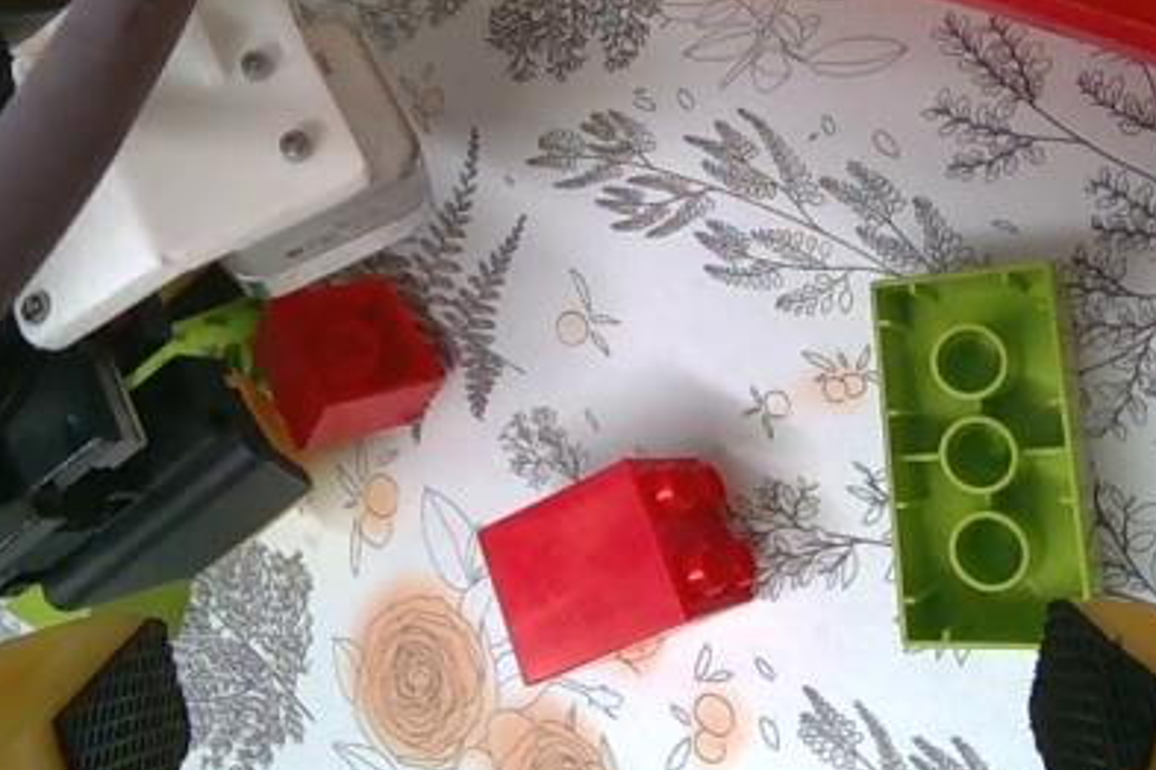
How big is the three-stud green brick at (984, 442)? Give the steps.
Physical size ≈ 6.3 cm
Edge pixels: (970, 272), (1002, 647)
Apparent size = sqrt((1002 - 970)^2 + (647 - 272)^2) = 376 px
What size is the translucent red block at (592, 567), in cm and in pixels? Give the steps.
Physical size ≈ 4.9 cm
Edge pixels: (499, 605), (728, 513)
Apparent size = sqrt((728 - 499)^2 + (605 - 513)^2) = 247 px
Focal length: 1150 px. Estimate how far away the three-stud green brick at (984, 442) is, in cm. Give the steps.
Distance = focal length * physical size / apparent size = 1150 * 6.3 / 376 = 19.3 cm
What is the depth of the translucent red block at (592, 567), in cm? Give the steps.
Distance = focal length * physical size / apparent size = 1150 * 4.9 / 247 = 22.8 cm
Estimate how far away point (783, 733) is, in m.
0.225
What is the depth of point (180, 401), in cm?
22.7
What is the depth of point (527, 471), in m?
0.264
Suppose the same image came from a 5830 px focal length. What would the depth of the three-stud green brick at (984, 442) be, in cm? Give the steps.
Distance = focal length * physical size / apparent size = 5830 * 6.3 / 376 = 97.7 cm
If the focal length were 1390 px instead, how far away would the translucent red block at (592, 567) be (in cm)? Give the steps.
Distance = focal length * physical size / apparent size = 1390 * 4.9 / 247 = 27.6 cm
